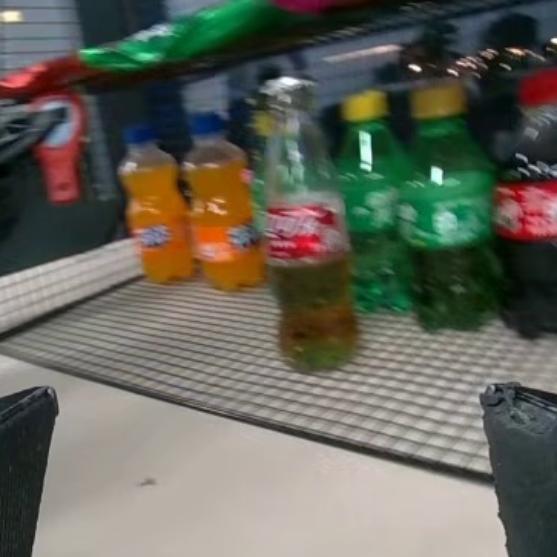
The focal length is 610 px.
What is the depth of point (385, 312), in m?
0.464
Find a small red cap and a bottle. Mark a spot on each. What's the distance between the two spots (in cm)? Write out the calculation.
Small red cap: at (550, 85), depth ≈ 33.3 cm
Bottle: at (309, 249), depth ≈ 36.3 cm
Gap across the image ≈ 15.6 cm
Depth gap = 36.3 - 33.3 = 3.0 cm
Distance = sqrt(gap across the image^2 + depth gap^2) = sqrt(15.6^2 + 3.0^2) = 15.9 cm
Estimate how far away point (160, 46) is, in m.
0.369
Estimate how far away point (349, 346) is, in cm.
38.7
